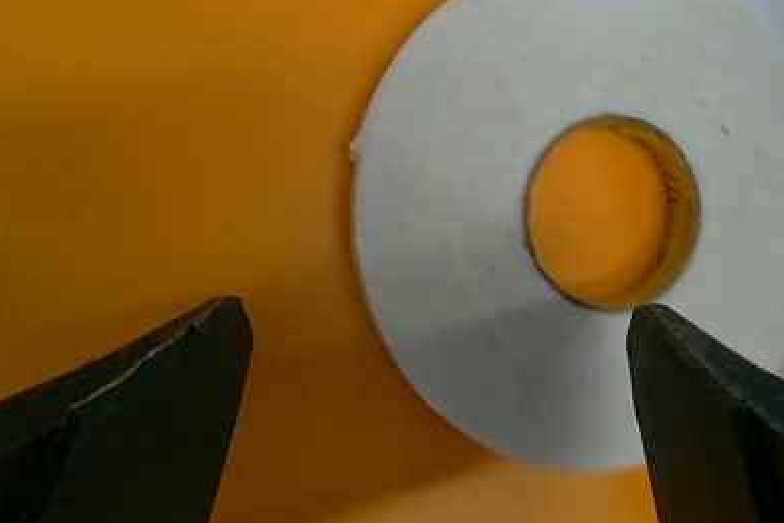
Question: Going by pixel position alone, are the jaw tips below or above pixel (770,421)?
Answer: In the image, the jaw tips are above pixel (770,421).

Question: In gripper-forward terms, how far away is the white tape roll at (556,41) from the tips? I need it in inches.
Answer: 2.1 inches from the fingertips.

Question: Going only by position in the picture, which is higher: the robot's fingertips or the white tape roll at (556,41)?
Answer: In the picture, the white tape roll at (556,41) appears higher than the robot's fingertips.

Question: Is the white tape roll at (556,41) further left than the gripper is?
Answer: No.

